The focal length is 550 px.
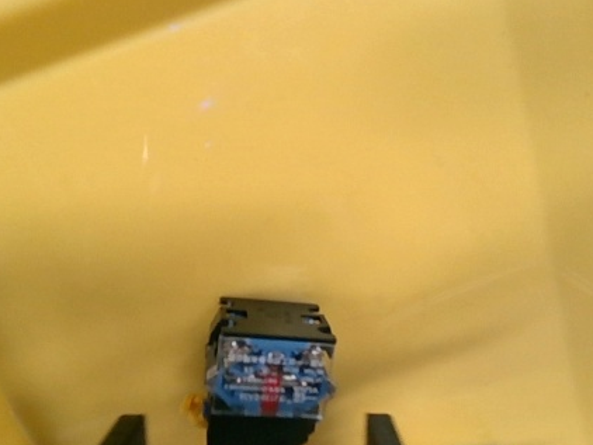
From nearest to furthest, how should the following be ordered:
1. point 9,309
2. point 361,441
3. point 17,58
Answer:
point 17,58 < point 9,309 < point 361,441

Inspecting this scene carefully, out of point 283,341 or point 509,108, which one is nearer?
point 283,341

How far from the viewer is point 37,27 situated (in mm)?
134

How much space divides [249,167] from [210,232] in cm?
2.3

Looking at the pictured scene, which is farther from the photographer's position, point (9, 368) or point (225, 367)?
point (9, 368)

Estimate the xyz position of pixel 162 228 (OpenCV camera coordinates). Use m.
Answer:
(-0.041, 0.002, 0.163)

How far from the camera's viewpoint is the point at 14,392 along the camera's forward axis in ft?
0.56

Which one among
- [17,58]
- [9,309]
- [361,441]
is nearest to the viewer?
[17,58]

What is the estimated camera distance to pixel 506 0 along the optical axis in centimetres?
16.1

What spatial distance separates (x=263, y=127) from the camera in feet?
0.53

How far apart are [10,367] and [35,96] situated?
0.09 m

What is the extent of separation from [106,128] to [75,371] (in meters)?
0.08

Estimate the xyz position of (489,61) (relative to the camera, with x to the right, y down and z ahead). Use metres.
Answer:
(0.057, -0.047, 0.164)

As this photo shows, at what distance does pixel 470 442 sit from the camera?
20.0 centimetres

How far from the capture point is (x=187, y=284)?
0.555 ft

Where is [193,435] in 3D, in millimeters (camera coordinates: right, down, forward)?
(-36, 74, 183)

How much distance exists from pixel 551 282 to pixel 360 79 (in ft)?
0.32

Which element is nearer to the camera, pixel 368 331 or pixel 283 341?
pixel 283 341

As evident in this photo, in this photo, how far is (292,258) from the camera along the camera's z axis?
6.76 inches

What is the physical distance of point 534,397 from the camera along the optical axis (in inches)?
7.81

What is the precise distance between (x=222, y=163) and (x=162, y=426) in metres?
0.09

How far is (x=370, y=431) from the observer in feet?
0.47

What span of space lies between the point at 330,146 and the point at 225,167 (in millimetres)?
32
